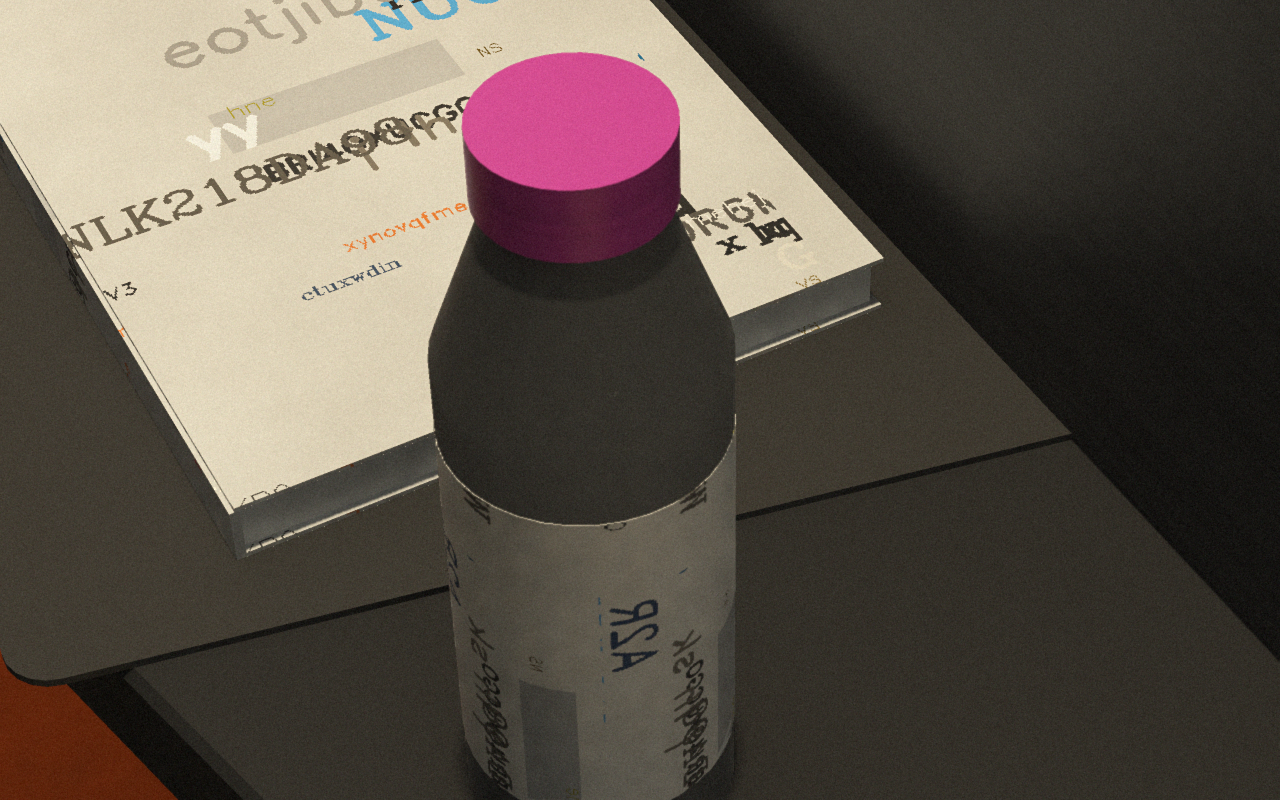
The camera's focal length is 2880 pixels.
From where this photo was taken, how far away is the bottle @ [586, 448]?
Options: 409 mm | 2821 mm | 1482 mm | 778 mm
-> 409 mm
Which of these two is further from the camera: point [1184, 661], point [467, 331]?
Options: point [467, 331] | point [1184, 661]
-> point [1184, 661]
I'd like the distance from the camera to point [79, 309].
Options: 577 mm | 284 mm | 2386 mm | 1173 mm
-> 577 mm
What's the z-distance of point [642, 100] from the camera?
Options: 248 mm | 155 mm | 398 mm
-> 398 mm
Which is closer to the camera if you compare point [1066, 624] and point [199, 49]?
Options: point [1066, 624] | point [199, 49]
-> point [1066, 624]
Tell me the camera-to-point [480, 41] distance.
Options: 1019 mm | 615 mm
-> 615 mm
